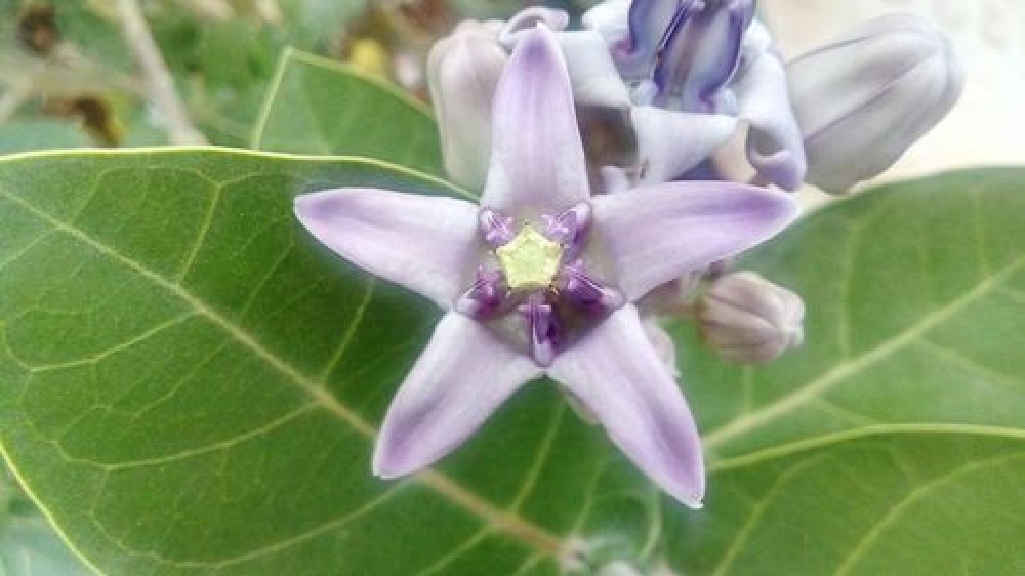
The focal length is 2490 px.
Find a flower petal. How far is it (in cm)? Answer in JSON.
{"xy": [683, 228], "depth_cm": 19.7}
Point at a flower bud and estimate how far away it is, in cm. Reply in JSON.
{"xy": [872, 97], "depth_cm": 22.1}
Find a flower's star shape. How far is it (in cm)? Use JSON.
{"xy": [542, 281], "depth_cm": 20.4}
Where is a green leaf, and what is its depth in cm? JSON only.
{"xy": [345, 115], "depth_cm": 25.6}
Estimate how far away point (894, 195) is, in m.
0.255
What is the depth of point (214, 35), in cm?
29.2
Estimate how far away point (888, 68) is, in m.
0.220
